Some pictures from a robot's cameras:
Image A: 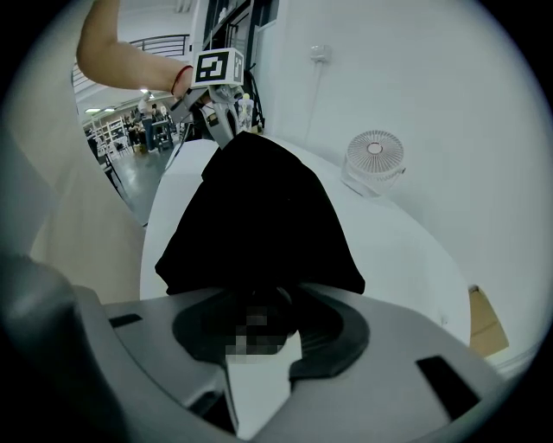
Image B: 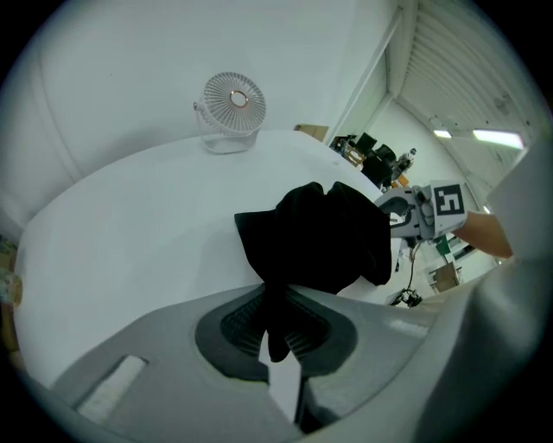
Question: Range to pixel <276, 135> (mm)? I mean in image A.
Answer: 782 mm

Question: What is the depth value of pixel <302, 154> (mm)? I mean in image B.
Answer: 396 mm

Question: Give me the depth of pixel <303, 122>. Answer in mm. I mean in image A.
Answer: 597 mm

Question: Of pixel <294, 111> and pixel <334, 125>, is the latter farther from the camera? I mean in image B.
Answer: yes

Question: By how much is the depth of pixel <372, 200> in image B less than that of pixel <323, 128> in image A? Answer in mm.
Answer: 162 mm

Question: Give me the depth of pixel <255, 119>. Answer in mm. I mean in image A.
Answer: 819 mm

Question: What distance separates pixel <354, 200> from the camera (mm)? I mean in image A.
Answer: 294 mm

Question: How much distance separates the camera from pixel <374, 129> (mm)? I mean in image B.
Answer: 3005 mm

